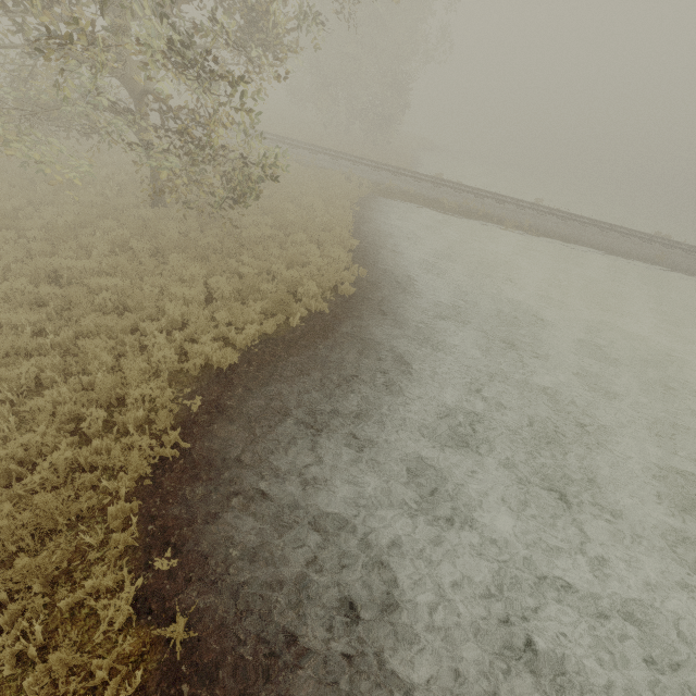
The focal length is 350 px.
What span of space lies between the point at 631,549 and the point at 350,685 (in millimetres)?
5777

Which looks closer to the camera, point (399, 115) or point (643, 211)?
point (399, 115)

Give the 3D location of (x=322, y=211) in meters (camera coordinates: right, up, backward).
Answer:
(-1.12, 5.97, -15.23)

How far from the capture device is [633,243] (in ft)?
72.9

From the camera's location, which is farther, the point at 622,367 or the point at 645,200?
the point at 645,200

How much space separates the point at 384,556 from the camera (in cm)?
544

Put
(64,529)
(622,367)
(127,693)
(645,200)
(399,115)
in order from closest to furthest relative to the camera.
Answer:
(127,693), (64,529), (622,367), (399,115), (645,200)

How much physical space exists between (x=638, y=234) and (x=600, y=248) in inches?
216

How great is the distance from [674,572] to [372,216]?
16326 millimetres

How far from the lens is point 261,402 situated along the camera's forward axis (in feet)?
23.4

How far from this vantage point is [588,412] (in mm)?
9398

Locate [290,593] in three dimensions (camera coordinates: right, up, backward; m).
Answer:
(-0.78, -3.36, -4.77)

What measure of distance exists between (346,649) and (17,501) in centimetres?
491

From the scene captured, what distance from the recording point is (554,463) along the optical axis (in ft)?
25.3

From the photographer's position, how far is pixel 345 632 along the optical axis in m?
4.59

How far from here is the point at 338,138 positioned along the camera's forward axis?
1193 inches

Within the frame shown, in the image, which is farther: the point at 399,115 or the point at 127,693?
the point at 399,115

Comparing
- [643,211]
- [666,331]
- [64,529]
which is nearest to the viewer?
[64,529]

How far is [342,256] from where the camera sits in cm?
1212

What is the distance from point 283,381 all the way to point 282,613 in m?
4.22

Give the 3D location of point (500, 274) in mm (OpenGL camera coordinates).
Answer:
(6960, 3344, -15852)
